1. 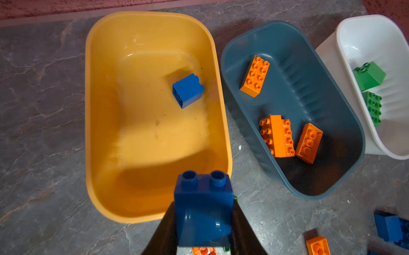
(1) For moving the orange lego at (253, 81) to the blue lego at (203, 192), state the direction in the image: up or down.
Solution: down
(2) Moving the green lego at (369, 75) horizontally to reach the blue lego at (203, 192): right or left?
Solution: left
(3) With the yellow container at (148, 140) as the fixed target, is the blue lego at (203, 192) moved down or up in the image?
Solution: up
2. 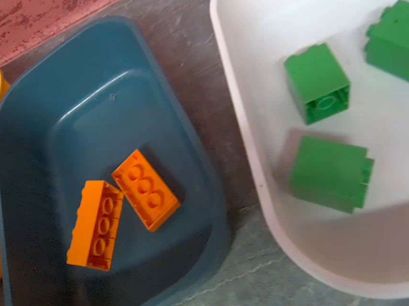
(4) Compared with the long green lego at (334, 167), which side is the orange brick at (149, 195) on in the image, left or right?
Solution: left
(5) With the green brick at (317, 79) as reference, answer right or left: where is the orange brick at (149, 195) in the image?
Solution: left
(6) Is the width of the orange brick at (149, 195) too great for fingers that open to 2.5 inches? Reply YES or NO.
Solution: NO
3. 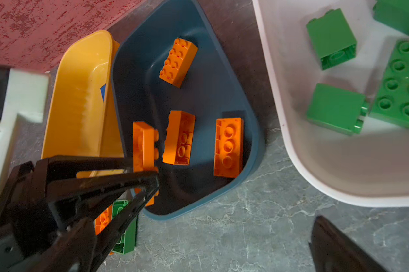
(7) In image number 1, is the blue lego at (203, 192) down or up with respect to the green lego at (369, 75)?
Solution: down
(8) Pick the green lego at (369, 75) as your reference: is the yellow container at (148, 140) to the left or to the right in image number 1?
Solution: left
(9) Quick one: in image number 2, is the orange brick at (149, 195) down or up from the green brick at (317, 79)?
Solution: down
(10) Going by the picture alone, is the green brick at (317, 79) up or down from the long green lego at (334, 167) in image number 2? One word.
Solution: up
